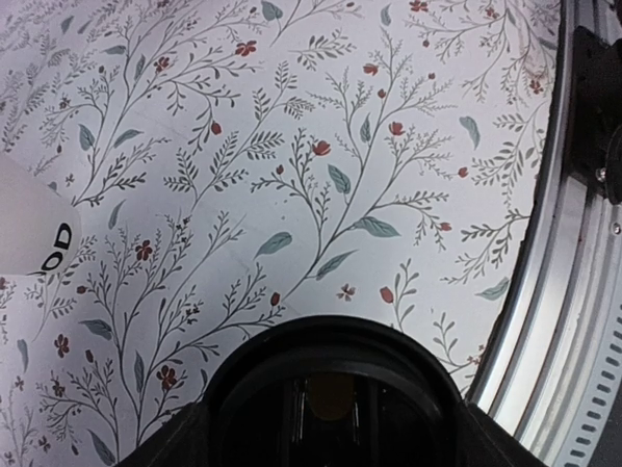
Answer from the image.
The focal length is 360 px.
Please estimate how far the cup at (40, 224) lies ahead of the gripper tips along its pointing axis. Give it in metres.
0.100 metres.
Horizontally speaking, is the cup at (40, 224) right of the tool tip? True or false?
False.
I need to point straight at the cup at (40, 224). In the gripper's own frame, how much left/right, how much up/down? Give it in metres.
Left by 0.186 metres and up by 0.024 metres.
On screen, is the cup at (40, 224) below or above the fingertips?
Above.
